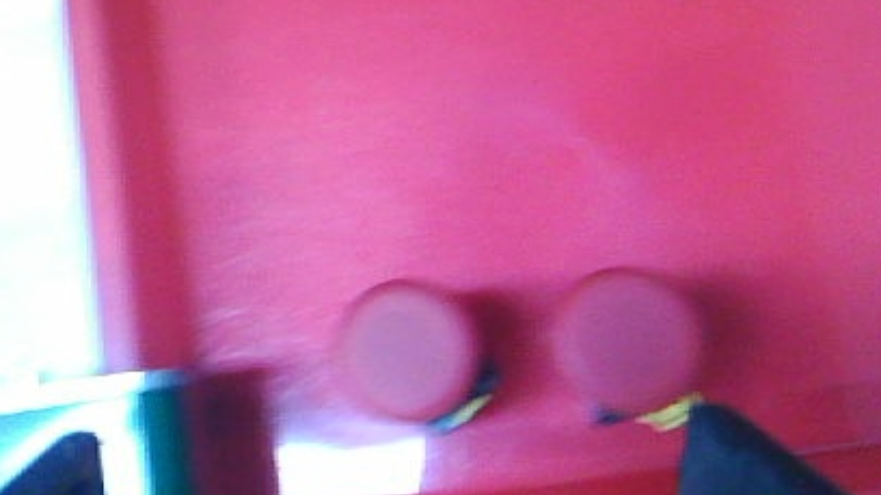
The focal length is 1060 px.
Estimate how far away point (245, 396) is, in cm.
35.4
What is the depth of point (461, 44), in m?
0.37
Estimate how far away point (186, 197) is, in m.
0.37
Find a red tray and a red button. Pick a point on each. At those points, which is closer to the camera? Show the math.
Red tray: at (724, 29), depth ≈ 35.5 cm
Red button: at (407, 353), depth ≈ 27.4 cm
Compare the depths: 27.4 < 35.5
Closer to the camera: red button
